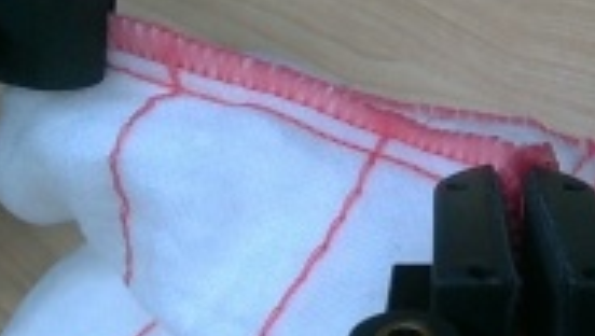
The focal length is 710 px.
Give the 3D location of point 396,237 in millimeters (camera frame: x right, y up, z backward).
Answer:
(16, -11, -109)

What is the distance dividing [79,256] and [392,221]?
0.103m

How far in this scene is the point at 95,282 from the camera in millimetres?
174

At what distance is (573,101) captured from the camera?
0.168 meters

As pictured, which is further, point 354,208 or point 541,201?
point 354,208

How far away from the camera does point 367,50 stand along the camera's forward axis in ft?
0.692

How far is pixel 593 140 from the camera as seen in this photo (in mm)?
157

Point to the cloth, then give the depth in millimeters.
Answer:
(224,211), 137 millimeters

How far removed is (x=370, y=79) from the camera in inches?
7.99

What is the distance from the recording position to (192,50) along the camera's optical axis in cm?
14.7

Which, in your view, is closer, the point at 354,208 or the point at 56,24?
the point at 354,208

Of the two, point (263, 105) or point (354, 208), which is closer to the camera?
point (354, 208)

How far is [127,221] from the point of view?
6.21 inches

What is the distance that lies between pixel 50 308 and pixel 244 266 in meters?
0.069

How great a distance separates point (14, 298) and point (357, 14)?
0.421 feet

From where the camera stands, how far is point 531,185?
0.093m

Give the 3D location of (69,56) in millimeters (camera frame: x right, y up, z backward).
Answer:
(-43, 22, -150)

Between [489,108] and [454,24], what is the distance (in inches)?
1.38
